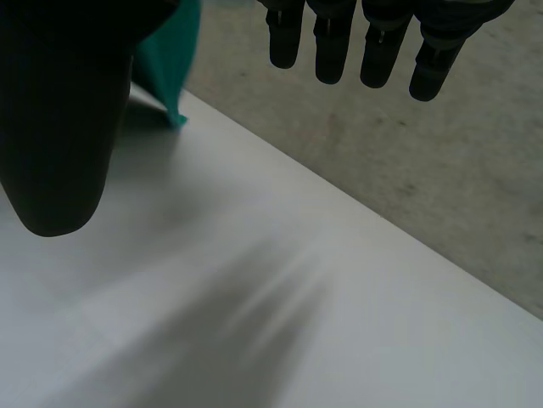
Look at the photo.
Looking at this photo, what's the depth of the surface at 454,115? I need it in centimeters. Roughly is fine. 56
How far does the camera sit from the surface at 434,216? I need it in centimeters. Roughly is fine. 61
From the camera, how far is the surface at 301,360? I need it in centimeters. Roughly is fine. 26
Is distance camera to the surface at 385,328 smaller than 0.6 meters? yes
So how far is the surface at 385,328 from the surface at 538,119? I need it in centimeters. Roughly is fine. 43
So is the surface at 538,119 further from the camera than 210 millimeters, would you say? yes
